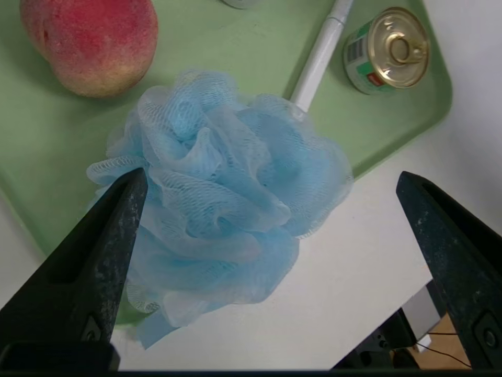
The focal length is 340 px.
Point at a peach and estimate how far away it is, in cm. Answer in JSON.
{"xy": [92, 35], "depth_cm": 16.0}
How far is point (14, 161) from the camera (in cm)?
20.8
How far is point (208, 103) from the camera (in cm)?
15.9
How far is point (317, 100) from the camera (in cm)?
28.6
